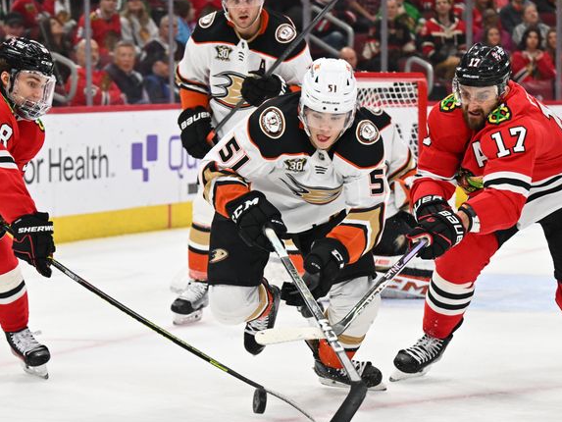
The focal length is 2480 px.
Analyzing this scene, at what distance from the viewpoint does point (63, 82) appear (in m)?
13.7

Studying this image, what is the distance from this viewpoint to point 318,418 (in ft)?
20.6

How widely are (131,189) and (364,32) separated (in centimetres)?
306

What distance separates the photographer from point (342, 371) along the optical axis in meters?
6.87

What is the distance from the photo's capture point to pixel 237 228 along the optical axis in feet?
21.5

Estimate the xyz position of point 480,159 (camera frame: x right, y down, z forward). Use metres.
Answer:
(0.56, -0.15, 7.04)

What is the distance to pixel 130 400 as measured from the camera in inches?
263

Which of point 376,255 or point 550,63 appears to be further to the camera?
point 550,63

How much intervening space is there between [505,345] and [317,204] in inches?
56.7

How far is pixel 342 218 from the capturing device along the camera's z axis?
283 inches

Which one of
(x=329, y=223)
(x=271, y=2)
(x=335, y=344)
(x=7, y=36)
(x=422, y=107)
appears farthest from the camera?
(x=271, y=2)

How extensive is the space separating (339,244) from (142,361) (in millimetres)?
1527

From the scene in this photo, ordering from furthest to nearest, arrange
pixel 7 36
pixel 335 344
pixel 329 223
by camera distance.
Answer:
pixel 7 36 → pixel 329 223 → pixel 335 344

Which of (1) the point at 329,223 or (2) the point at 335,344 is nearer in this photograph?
(2) the point at 335,344

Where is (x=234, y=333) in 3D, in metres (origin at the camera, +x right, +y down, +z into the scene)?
(-0.16, 0.43, 8.72)

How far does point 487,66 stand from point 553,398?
924 mm

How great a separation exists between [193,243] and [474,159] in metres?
2.52

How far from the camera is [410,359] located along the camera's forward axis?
281 inches

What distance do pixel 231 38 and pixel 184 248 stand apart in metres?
4.10

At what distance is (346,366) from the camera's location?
233 inches

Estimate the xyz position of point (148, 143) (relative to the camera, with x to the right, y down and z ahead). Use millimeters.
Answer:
(-765, -388, 14336)

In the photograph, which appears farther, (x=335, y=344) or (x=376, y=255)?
(x=376, y=255)

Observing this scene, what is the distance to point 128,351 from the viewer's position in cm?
805
